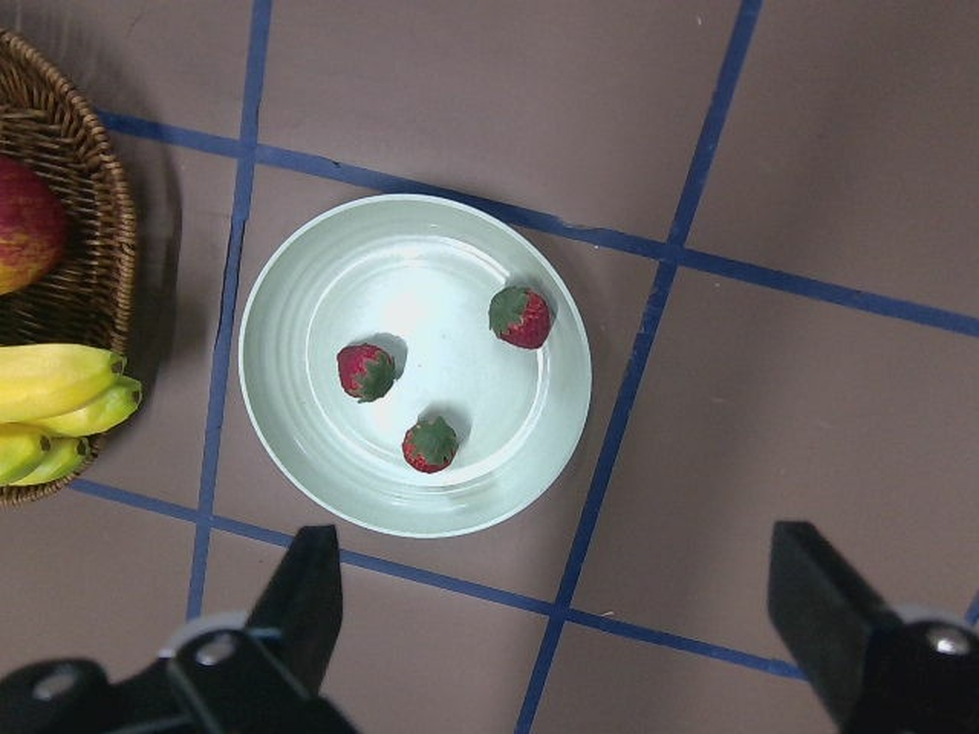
How deep is the basket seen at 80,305 relative to the fingertips, in the gripper's pointing direction? (in cm)
Answer: 26.3 centimetres or so.
Which way is the plate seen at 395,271, left or right of the gripper jaws?
Answer: left
Hey, is the hand aimed at the strawberry seen at 517,309 to within about 1 centimetre?
Answer: no
sideways move needed to align with the basket? (in cm)
Answer: Looks like 26.4 centimetres to the left.
